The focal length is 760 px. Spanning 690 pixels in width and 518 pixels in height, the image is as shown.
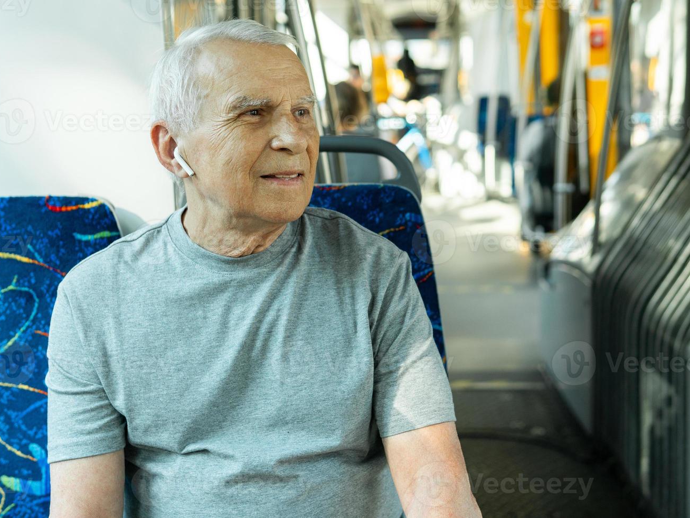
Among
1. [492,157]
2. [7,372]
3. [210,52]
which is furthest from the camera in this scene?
[492,157]

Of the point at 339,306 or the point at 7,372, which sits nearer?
the point at 339,306

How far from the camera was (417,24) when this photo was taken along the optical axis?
26508mm

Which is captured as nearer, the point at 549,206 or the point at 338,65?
the point at 549,206

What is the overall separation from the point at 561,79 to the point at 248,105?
5.86 meters

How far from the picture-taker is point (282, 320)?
1165mm

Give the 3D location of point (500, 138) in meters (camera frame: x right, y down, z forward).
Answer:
(1.81, -1.39, 8.91)

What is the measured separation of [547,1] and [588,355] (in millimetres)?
4756

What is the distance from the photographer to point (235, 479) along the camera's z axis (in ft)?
3.81

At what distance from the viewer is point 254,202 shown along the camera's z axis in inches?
45.1

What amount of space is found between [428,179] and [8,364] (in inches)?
375

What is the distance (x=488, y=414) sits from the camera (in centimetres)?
314

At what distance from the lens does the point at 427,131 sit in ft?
31.2

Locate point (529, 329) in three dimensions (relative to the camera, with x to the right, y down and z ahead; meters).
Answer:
(1.01, 0.38, 4.22)

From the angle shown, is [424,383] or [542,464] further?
[542,464]

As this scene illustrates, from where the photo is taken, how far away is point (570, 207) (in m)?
5.67

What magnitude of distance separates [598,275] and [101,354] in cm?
209

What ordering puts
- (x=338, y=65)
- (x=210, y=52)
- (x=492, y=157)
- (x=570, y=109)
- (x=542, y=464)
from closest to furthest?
(x=210, y=52) < (x=542, y=464) < (x=570, y=109) < (x=492, y=157) < (x=338, y=65)

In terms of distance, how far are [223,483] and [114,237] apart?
1.79 feet

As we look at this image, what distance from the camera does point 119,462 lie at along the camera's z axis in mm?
1183

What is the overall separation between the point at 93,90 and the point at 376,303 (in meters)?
0.82

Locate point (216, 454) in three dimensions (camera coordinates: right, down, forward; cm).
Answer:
(-20, 30, 118)

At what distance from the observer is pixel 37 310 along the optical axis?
1.44 meters
